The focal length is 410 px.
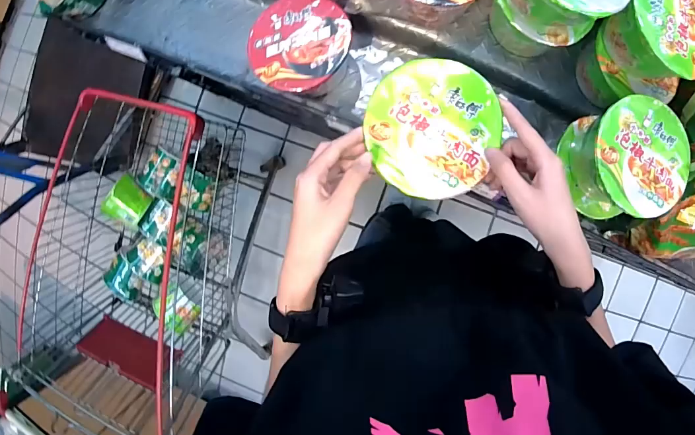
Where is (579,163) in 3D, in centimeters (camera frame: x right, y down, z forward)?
(28.6, -6.8, 44.6)

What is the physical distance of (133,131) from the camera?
1.41 m

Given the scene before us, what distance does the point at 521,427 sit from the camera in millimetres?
216

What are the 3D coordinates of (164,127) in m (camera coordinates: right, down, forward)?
(-0.527, -0.246, 1.056)

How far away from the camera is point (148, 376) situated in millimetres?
850

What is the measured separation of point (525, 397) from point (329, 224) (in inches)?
8.18

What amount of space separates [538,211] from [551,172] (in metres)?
0.04

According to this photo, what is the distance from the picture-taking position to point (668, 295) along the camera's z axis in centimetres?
134.5

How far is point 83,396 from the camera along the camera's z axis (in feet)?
2.42

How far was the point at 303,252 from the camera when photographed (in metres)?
0.35

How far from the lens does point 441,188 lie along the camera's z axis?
390 millimetres

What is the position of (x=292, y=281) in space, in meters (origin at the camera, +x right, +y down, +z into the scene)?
(-0.049, 0.056, 0.353)

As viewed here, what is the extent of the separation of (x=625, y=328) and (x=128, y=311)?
1.91 m

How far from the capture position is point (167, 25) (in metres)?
0.61

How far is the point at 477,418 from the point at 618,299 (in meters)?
1.58

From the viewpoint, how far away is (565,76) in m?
0.50
